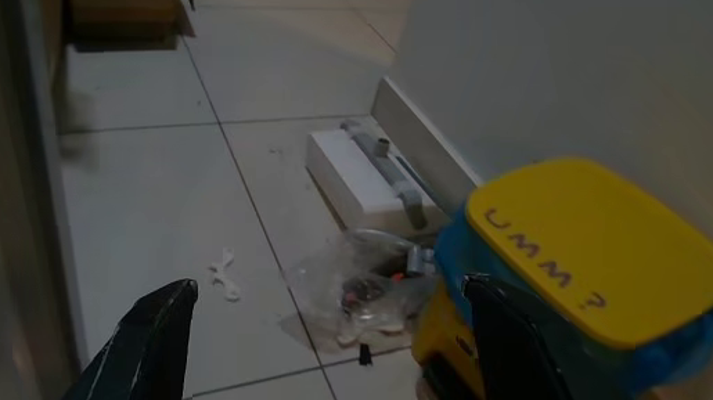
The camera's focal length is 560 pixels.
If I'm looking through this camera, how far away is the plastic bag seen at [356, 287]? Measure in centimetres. About 90.5 cm
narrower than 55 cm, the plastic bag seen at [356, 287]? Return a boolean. True
